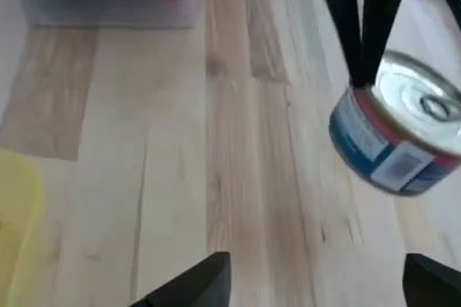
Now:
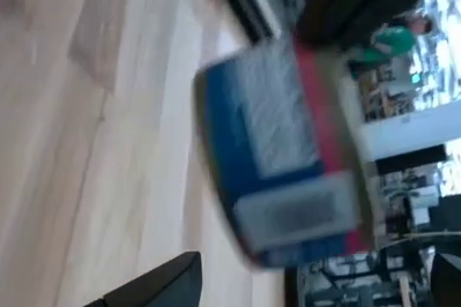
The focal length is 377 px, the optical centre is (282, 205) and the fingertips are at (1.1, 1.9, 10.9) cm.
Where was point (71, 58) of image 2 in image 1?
[254, 76]
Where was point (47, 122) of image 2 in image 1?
[257, 120]
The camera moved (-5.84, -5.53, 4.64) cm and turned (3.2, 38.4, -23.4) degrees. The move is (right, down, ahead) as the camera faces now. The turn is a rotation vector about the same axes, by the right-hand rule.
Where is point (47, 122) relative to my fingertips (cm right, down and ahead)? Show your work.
Match in image 1: (257, 120)
Lens distortion: small
Corrected for the turn = (257, 120) rotated by (-3.2, -38.4, 23.4) degrees = (3, 55)
Shift in y = 55 - 122 = -67 px
Pixels from centre = 55 - 205 = -150 px
Depth = (focal length * move down - pixels from centre * move ahead) / shift = (377 * (-5.53) - (-150) * 4.64) / (-67) = (-2084.81 - (-696)) / (-67) = -1388.81 / (-67) = 20.7 cm
Right of the camera ≈ -13.1 cm
Down from the camera ≈ -4.6 cm
Offset = (right, down, depth) - fingertips = (-13.1, -4.6, 20.7) - (1.1, 1.9, 10.9) = (-14.2, -6.5, 9.8) cm
Between the fingers? no
